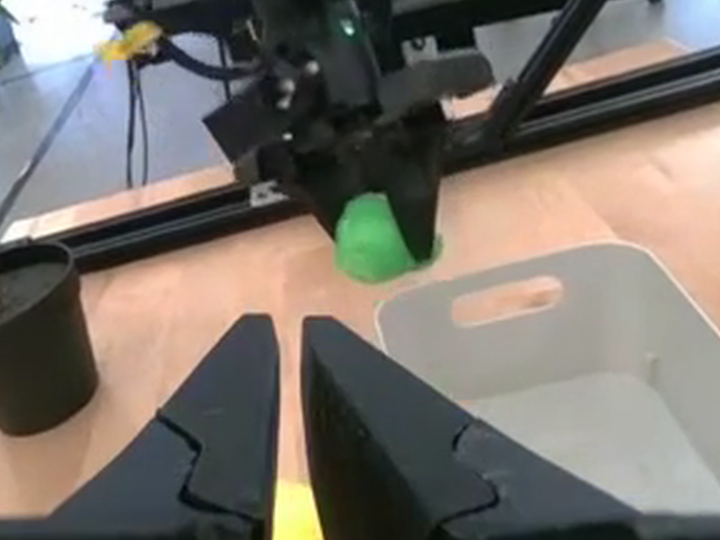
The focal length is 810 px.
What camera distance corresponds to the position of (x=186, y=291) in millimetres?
665

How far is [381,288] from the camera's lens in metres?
0.604

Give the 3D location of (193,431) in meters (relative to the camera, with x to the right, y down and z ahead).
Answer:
(-0.015, 0.014, 0.072)

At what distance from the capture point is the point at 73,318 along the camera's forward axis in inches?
21.00

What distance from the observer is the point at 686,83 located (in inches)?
29.14

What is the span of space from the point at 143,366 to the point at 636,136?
1.464 ft

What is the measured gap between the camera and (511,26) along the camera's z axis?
104.2 centimetres

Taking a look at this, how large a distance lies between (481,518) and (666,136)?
69.5 cm

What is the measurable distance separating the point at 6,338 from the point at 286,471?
0.192 metres

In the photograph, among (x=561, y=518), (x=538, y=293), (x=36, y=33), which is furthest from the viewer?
(x=36, y=33)

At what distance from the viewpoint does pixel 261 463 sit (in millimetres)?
68

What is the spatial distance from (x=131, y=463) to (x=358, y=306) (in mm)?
525

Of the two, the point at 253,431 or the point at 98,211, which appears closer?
the point at 253,431

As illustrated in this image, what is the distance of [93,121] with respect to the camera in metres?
4.069

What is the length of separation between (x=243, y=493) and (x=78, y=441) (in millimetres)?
508

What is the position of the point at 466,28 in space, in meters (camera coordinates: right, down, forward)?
(0.129, -0.305, 1.041)

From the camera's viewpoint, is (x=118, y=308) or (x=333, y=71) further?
(x=118, y=308)

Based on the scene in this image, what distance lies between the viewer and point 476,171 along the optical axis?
731mm

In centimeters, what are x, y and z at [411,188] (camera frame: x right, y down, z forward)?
(2.5, -4.4, 44.7)

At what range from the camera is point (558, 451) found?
1.432 ft

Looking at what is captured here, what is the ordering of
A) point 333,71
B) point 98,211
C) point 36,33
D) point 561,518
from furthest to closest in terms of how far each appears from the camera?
point 36,33 → point 98,211 → point 333,71 → point 561,518

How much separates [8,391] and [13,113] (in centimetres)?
462.9

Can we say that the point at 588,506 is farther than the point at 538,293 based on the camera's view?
No
